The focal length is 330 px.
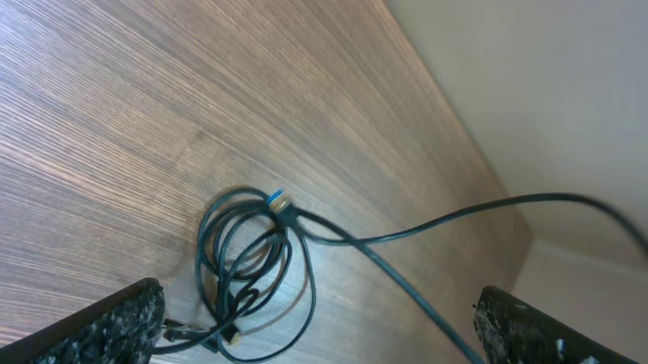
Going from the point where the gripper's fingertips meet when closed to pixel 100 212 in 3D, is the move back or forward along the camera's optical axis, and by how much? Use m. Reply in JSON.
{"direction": "forward", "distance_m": 0.192}

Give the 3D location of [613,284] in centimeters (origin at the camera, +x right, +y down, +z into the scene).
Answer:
(70.0, 24.8, 79.1)

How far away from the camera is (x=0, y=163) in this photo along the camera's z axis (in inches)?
9.57

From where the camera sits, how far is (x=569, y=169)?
57.1cm

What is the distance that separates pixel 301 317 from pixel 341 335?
9.7 centimetres

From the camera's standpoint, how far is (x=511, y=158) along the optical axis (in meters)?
0.633

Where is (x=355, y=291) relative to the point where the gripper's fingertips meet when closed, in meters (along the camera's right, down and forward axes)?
(0.049, 0.136, 0.416)

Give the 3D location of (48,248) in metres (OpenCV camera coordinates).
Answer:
(-0.229, 0.054, 0.269)

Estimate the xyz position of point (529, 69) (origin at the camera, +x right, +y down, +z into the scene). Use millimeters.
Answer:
(264, -148, 422)

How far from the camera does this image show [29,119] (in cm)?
24.9

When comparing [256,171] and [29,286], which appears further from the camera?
[256,171]

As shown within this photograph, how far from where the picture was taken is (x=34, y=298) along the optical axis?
0.884 feet

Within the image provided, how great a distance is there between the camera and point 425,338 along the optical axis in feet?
2.194

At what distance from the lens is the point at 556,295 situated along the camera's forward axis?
0.846 m

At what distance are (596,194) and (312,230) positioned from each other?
21.33 inches

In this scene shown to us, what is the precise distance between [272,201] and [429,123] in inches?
12.19

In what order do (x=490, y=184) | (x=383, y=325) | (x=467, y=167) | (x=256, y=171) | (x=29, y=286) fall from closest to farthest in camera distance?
(x=29, y=286), (x=256, y=171), (x=383, y=325), (x=467, y=167), (x=490, y=184)

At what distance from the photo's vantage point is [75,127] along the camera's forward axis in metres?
0.266

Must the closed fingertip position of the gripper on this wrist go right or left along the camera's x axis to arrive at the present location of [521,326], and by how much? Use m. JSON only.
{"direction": "right", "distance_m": 0.046}

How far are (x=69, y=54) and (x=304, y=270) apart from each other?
1.099 ft

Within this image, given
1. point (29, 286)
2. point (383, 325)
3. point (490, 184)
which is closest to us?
point (29, 286)

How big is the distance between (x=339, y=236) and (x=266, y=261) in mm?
117

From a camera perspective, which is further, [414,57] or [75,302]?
[414,57]

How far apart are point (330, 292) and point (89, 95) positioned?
0.372m

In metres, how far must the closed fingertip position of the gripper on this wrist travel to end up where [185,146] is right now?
0.272

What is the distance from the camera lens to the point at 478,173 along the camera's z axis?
67.8cm

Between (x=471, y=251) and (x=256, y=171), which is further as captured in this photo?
(x=471, y=251)
